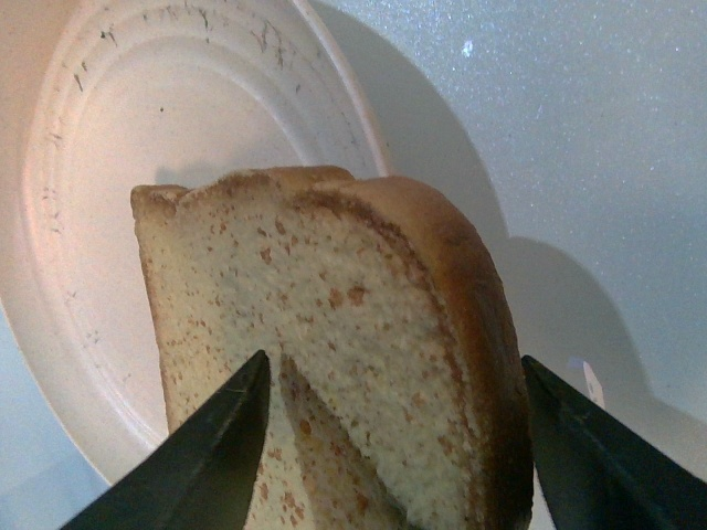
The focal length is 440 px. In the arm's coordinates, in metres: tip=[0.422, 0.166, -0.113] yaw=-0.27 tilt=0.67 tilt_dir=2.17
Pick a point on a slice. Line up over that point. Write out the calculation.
Slice: at (354, 353)
Where the gripper would land: (388, 368)
Offset right in the picture ≈ 0.000 m
Offset up in the picture ≈ 0.007 m
Picture right, in the arm's axes = (cos(yaw), sin(yaw)) = (cos(-0.27), sin(-0.27)) = (0.964, -0.267)
Picture up, in the arm's axes = (-sin(yaw), cos(yaw)) = (0.267, 0.964)
Move = offset right · picture right + offset up · picture up = 0.000 · (0.964, -0.267) + 0.007 · (0.267, 0.964) = (0.002, 0.007) m
New position = tip + move = (0.422, 0.166) + (0.002, 0.007) = (0.424, 0.173) m
Distance to move = √(0.002² + 0.007²) = 0.007 m
Lined up before the move (within 0.02 m)? 0.007 < 0.02, so yes
